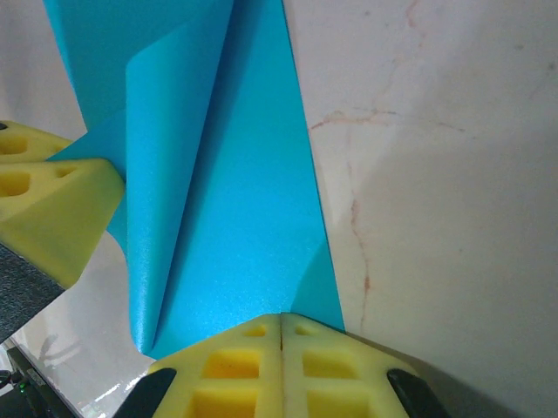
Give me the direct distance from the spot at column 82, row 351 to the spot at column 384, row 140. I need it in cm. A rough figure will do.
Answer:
Somewhere around 26 cm.
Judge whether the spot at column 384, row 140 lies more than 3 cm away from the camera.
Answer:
yes
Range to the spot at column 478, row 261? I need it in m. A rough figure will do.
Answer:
Close to 0.06 m.
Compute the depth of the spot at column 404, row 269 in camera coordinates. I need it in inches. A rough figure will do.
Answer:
3 in, roughly.
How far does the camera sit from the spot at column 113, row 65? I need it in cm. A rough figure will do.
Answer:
Maybe 11 cm.
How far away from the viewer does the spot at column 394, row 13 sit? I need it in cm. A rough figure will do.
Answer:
The depth is 6 cm.
